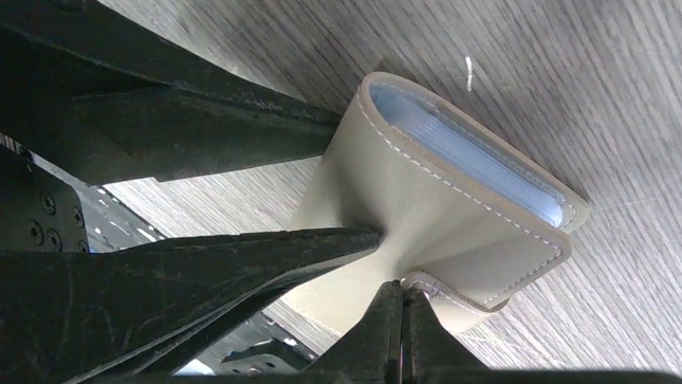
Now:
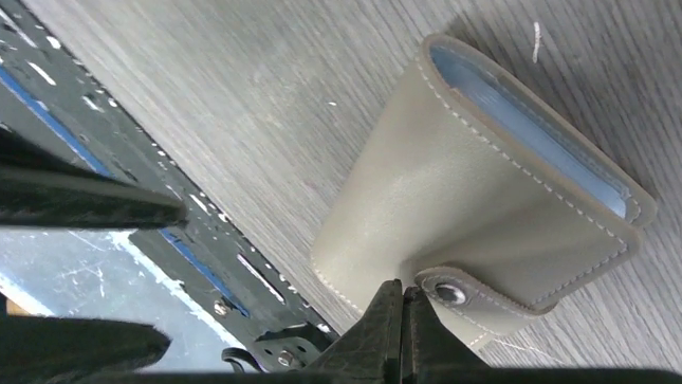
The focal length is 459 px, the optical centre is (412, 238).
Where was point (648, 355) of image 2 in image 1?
[594, 332]
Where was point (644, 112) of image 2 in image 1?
[569, 129]
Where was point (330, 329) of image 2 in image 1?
[297, 342]
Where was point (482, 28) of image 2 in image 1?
[418, 62]
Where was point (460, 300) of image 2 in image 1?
hidden
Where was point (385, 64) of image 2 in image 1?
[328, 97]
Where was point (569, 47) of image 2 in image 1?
[499, 76]
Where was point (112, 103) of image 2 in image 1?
hidden
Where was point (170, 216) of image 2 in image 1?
moved
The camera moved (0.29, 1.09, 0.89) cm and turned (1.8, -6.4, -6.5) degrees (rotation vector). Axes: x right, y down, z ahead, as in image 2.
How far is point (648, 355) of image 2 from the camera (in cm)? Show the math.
In image 1: (594, 332)
Lens distortion: small
Without the rotation = (594, 332) rotated by (-1.8, 6.4, 6.5) degrees = (644, 377)
Shift in y = 377 − 355 = 22 px
Pixels from centre = 377 − 238 = 139 px
Depth = (focal length × move down − pixels from centre × move ahead) ÷ shift = (459 × 1.09 − 139 × 0.89) ÷ 22 = (500.31 − 123.71) ÷ 22 = 376.6 ÷ 22 = 17.1 cm
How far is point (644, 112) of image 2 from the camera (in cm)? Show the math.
In image 1: (569, 129)
Lens distortion: small
Without the rotation = (569, 129) rotated by (-1.8, 6.4, 6.5) degrees = (639, 161)
Shift in y = 161 − 112 = 49 px
Pixels from centre = 161 − 238 = -77 px
Depth = (focal length × move down − pixels from centre × move ahead) ÷ shift = (459 × 1.09 − (-77) × 0.89) ÷ 49 = (500.31 − (-68.53)) ÷ 49 = 568.84 ÷ 49 = 11.6 cm
